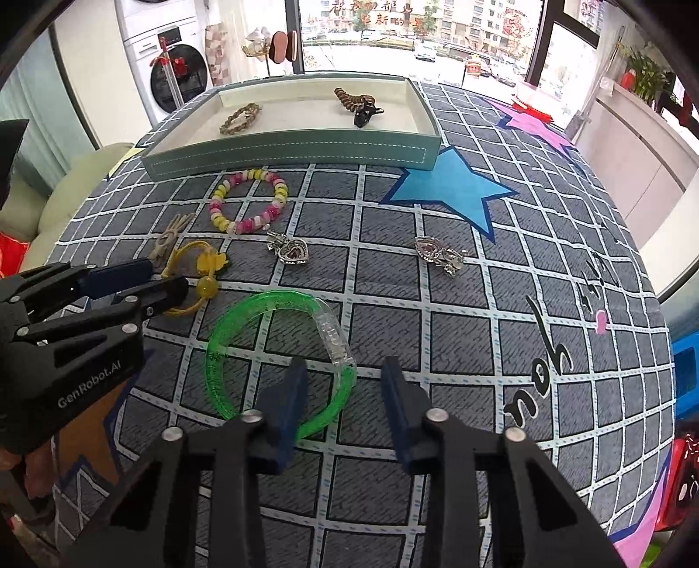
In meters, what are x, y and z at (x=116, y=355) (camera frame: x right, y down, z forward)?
(-0.083, 0.021, 0.072)

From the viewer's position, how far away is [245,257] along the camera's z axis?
0.530 ft

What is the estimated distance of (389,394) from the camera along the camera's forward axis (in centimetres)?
9.6

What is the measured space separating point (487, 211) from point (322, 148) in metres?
0.14

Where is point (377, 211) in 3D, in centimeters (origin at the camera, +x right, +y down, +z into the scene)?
(2.5, -6.0, 18.0)

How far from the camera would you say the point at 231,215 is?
0.18 m

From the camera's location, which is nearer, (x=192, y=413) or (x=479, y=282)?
(x=192, y=413)

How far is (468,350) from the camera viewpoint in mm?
131

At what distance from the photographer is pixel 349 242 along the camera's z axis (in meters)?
0.17

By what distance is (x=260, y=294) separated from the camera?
0.14m

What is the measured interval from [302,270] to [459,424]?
0.12 metres

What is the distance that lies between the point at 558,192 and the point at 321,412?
0.31 m

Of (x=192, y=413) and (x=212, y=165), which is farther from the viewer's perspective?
(x=212, y=165)

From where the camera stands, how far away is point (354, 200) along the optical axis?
18.5 cm

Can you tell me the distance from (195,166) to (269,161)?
76 mm

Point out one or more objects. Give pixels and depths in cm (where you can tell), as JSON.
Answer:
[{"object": "tray", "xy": [288, 150], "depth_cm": 19.7}, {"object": "green bangle", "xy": [280, 350]}, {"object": "yellow cord", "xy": [200, 270]}]

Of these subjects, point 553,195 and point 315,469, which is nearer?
point 315,469

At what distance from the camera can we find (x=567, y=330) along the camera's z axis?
0.433ft
